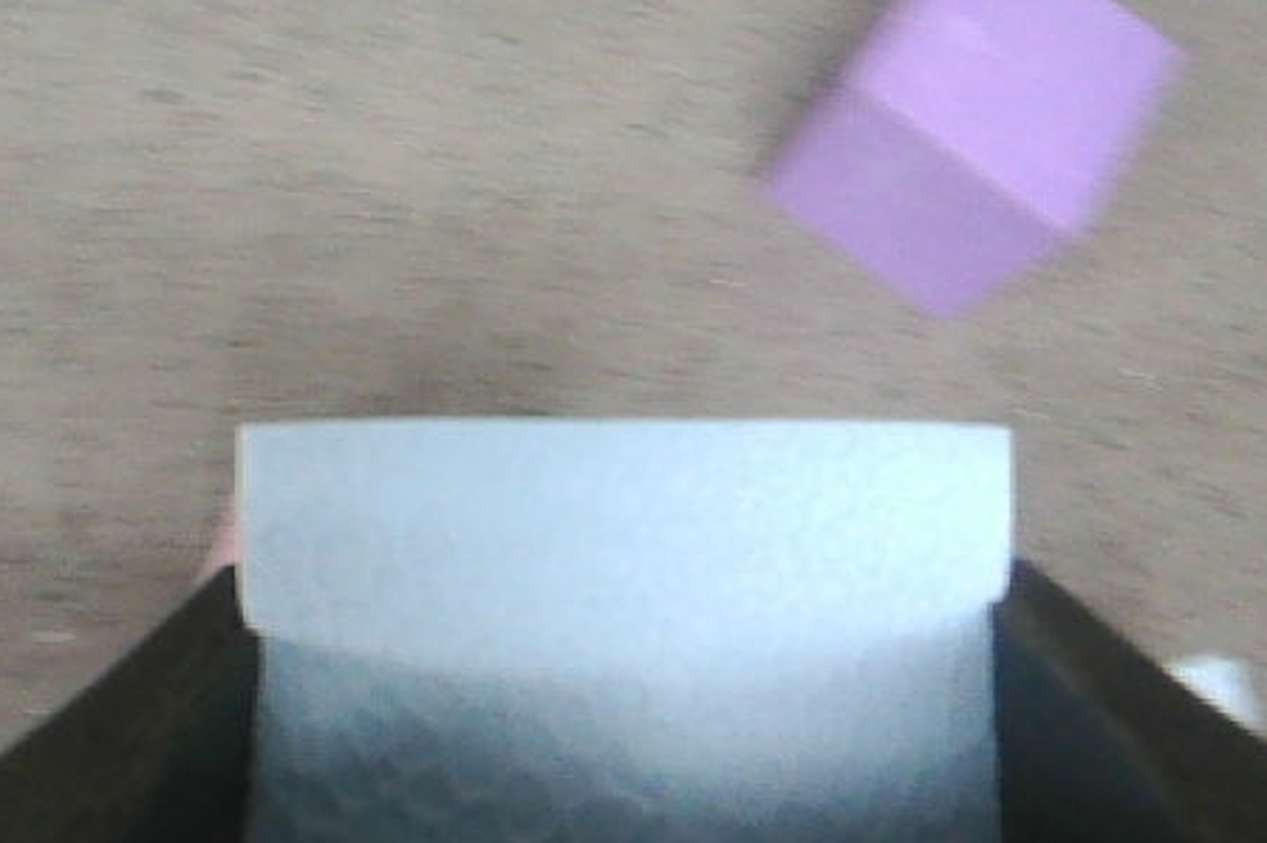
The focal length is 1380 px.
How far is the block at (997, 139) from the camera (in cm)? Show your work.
Real size ~ 6.2 cm
Opposite edges: (865, 43), (1098, 213)
Apparent size = sqrt((1098 - 865)**2 + (213 - 43)**2) = 288 px
Depth = focal length * real size / apparent size = 1380 * 6.2 / 288 = 29.7 cm
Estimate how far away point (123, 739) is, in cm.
8.6
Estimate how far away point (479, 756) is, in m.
0.10
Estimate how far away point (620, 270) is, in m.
0.33
